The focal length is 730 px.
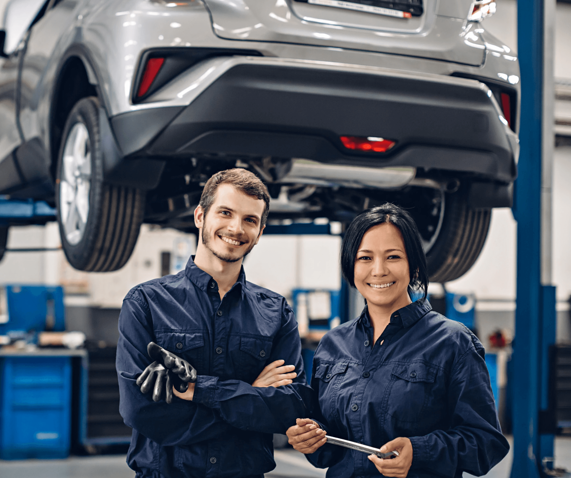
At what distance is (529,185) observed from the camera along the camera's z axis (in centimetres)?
413

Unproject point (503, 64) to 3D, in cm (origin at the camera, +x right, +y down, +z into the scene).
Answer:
(77, -62, 259)

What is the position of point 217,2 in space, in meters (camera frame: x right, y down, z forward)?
(-0.21, -0.72, 2.22)

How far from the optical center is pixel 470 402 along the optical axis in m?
1.30

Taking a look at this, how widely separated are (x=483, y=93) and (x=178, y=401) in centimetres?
153

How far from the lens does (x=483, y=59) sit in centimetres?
253

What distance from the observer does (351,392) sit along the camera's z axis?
4.60ft

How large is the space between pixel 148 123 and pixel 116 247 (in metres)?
0.57

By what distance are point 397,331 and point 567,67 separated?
27.3 ft

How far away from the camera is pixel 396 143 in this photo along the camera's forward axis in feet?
7.59

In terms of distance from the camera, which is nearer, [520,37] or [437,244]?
[437,244]

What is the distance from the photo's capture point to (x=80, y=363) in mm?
6064

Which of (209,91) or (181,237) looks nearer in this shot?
(209,91)

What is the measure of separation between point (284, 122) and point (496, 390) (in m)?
5.77

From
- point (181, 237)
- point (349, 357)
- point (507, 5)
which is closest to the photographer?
point (349, 357)

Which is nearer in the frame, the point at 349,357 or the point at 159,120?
the point at 349,357

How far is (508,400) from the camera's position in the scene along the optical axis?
7.24 metres

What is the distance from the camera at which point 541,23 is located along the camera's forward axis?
4.10 m

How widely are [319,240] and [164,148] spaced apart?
5689 mm

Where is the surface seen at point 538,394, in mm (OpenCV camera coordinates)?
(1392, 855, 4024)

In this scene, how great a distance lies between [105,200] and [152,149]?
0.32m

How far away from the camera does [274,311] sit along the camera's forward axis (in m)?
1.65

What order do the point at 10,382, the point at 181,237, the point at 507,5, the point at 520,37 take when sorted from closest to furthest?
the point at 520,37
the point at 10,382
the point at 181,237
the point at 507,5
